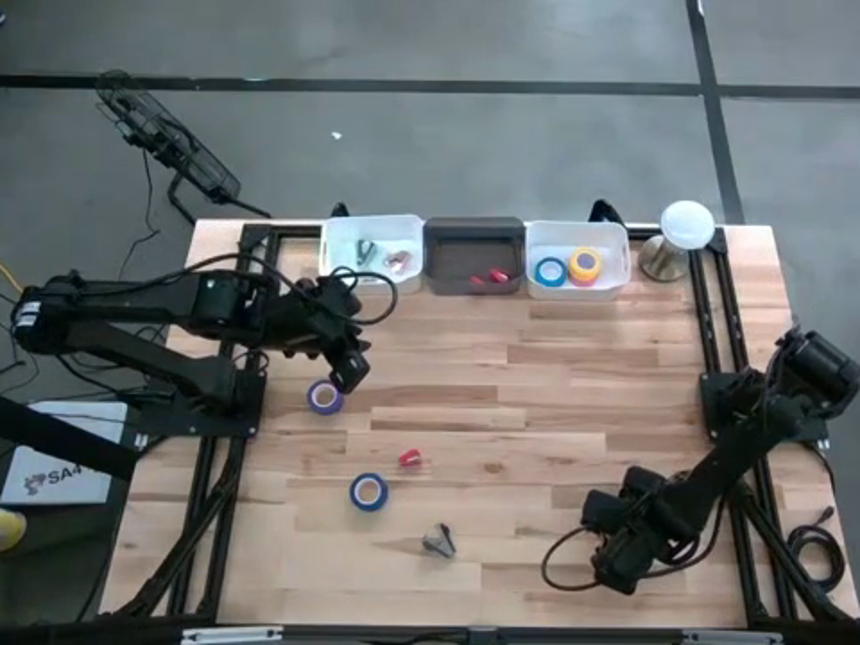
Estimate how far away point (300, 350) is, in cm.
74.2
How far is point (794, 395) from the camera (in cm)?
75.3
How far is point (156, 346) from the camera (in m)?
0.83
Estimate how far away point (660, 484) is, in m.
0.73
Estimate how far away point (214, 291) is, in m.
0.63
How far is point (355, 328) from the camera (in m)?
0.86
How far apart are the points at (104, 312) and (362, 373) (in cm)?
30.2
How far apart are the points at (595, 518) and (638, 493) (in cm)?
9.7
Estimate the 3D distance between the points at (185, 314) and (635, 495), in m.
0.70
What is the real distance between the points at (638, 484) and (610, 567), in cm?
18.6
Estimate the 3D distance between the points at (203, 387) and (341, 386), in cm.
27.9
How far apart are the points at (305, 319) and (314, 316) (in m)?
0.01
